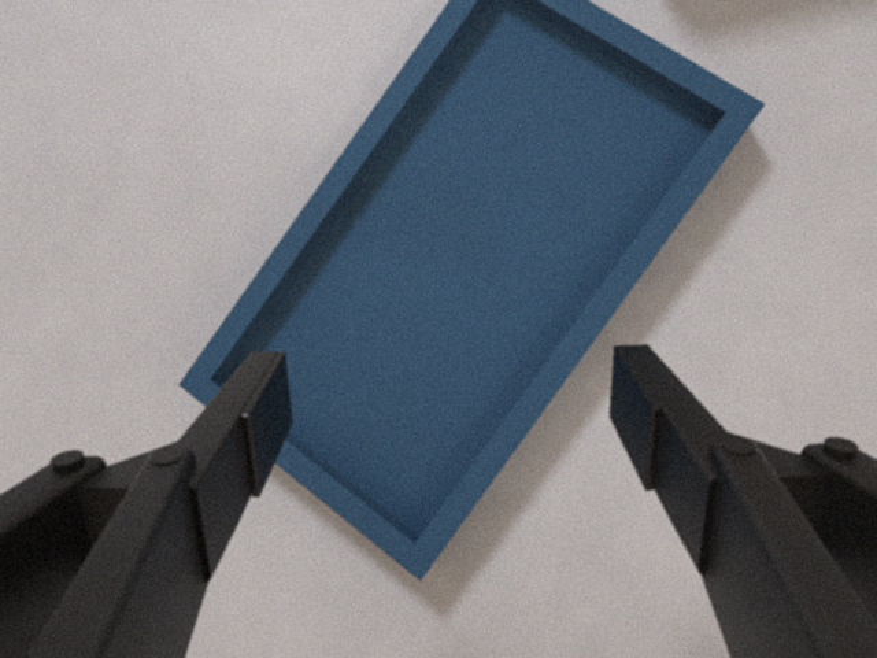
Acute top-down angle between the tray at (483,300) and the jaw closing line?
53°
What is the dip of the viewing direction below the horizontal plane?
79°
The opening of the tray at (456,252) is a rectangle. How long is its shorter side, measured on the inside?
9 cm
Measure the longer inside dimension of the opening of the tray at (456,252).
18 cm
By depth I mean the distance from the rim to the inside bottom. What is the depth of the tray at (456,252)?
1 cm
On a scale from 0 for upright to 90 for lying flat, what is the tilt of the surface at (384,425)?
90°
